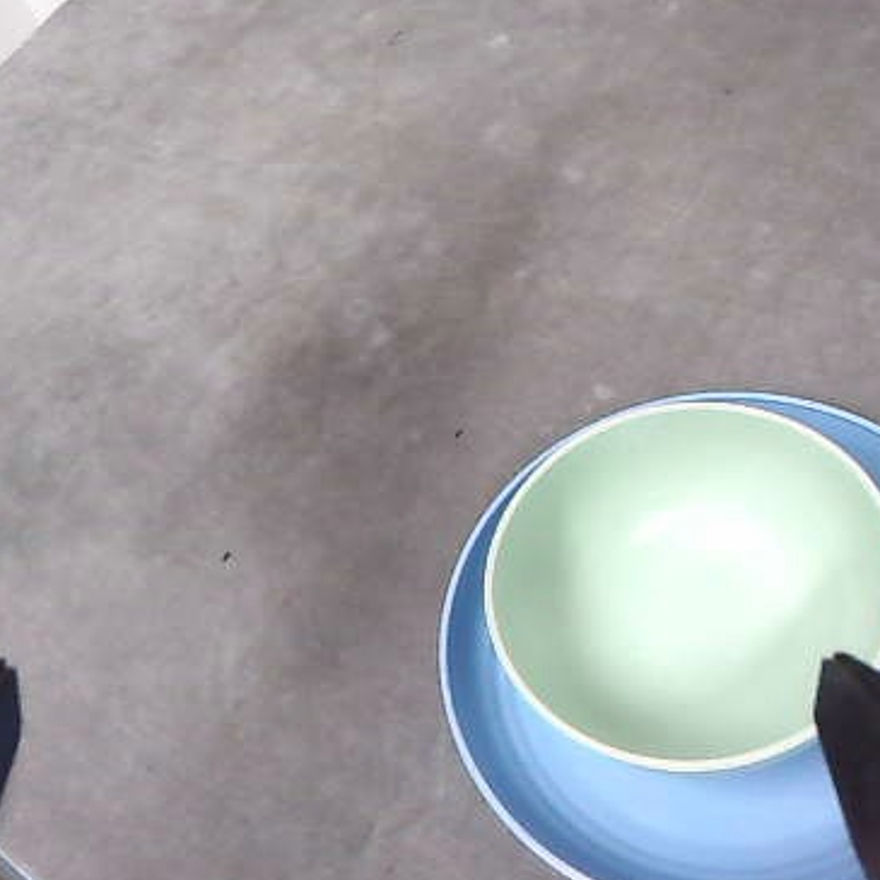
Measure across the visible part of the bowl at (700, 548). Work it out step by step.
Actual size ~ 13.6 cm
Opposite edges: (558, 722), (829, 441)
Size in pixels = sqrt((829 - 558)**2 + (722 - 441)**2) = 390 px
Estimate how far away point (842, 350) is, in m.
0.459
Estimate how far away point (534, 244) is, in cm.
55.2
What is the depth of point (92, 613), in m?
0.507
